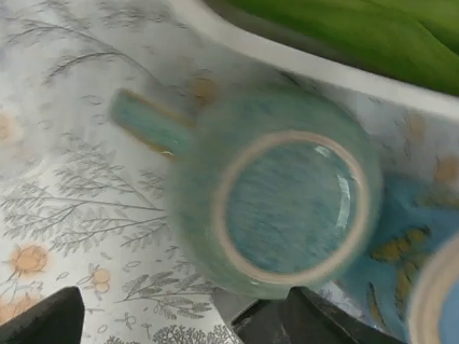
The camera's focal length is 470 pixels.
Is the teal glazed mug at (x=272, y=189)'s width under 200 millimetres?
yes
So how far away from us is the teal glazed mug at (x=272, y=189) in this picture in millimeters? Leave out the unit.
207
